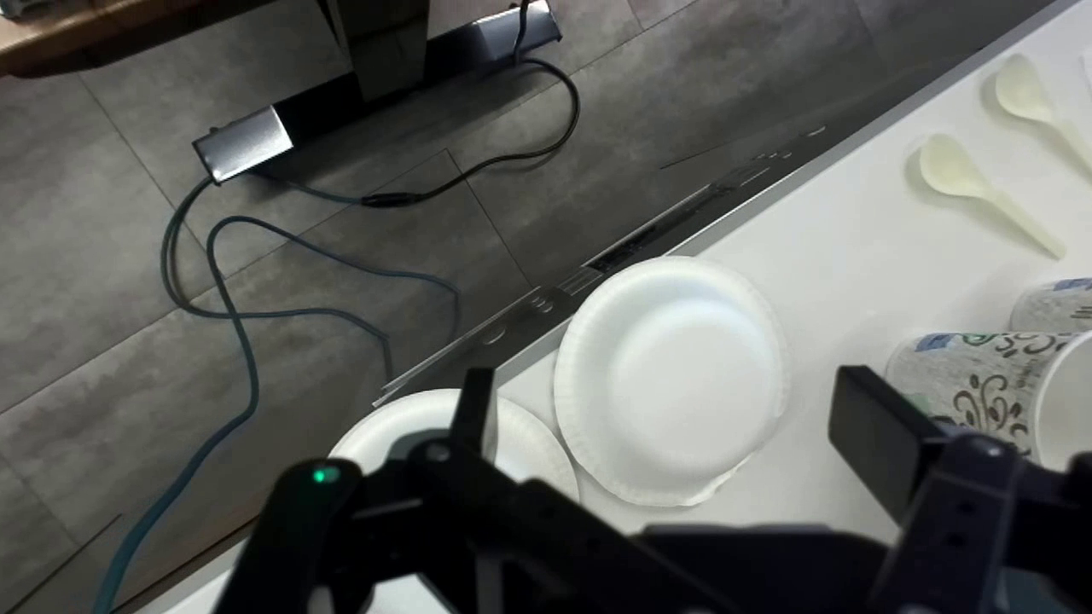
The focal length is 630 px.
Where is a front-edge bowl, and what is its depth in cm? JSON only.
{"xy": [674, 374], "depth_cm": 34.3}
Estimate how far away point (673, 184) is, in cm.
121.0
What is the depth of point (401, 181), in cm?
111.7
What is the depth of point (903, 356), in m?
0.407
